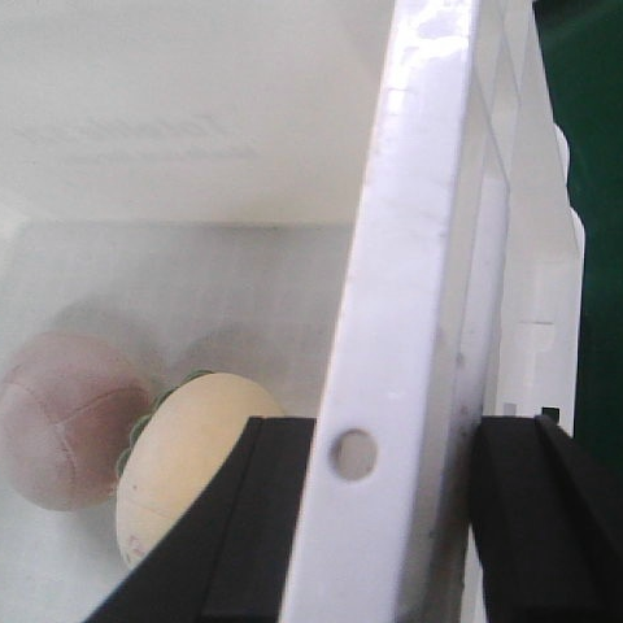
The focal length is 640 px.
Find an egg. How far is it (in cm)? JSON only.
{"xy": [188, 438], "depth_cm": 26.4}
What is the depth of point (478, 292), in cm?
12.6
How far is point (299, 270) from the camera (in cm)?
38.1
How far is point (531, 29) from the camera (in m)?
0.172
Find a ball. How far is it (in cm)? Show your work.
Position in the image: (70, 399)
Endpoints: (31, 500), (98, 338)
Apparent span = sqrt((98 - 31)**2 + (500 - 338)**2) = 175 px
Real span ~ 8.4 cm
Depth = focal length * real span / apparent span = 640 * 8.4 / 175 = 30.7 cm
